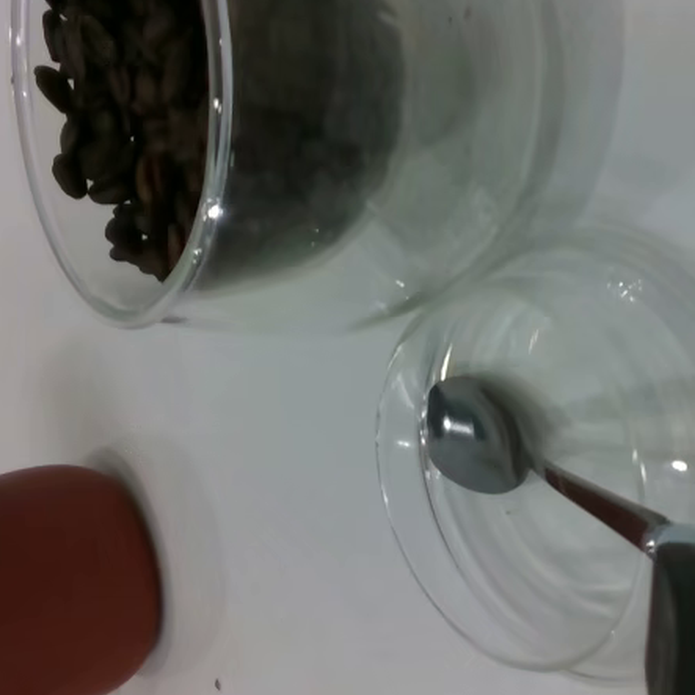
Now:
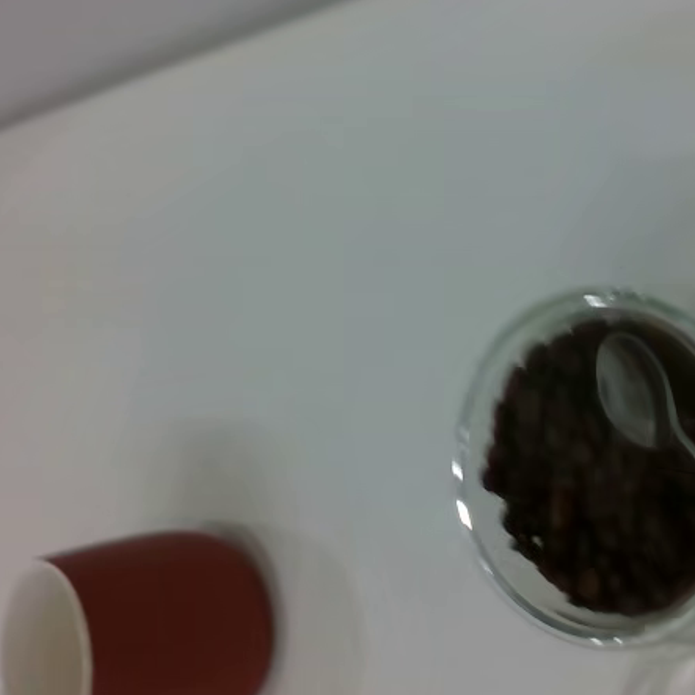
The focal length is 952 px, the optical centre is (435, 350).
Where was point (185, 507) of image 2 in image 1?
[66, 451]
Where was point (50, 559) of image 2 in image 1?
out of view
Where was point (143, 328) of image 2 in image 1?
[0, 282]
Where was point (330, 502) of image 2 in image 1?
[157, 381]
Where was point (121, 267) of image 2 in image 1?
out of view
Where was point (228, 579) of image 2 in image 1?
[80, 501]
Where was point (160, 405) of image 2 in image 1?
[27, 354]
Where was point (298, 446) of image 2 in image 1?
[122, 333]
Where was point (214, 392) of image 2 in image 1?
[56, 316]
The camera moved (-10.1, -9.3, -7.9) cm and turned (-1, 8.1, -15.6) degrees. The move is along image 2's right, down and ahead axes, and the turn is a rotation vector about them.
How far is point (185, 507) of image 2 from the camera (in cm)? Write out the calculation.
Same point in image 1: (66, 451)
Lens distortion: small
Corrected for the turn = (66, 451) rotated by (1, -8.1, 15.6) degrees = (-110, 312)
Shift in x = -110 - 185 = -295 px
Pixels from centre = -110 - 435 = -545 px
Depth = (focal length * move right - pixels from centre * move ahead) / shift = (952 * (-10.1) - (-545) * (-7.9)) / (-295) = (-9615.2 - 4305.5) / (-295) = -13920.7 / (-295) = 47.2 cm
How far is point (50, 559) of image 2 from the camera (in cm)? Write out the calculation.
Same point in image 1: out of view, so can't triangulate
Depth ~ 38.6 cm
